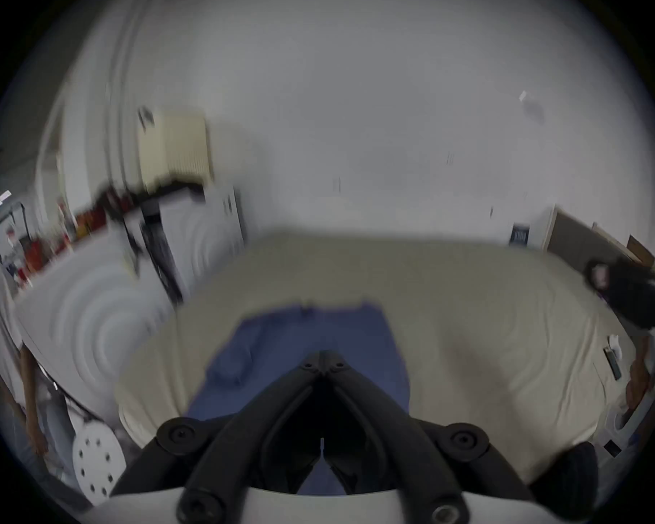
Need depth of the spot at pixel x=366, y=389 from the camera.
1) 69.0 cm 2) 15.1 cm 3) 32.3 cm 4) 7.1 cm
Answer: 4) 7.1 cm
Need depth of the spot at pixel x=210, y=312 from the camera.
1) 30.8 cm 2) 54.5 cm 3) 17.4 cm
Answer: 2) 54.5 cm
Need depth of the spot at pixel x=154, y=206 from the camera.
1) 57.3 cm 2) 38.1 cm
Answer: 1) 57.3 cm
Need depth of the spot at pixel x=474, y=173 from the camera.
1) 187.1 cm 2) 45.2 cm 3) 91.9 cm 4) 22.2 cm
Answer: 3) 91.9 cm
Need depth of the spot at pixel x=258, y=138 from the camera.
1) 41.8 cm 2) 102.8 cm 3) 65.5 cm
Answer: 2) 102.8 cm
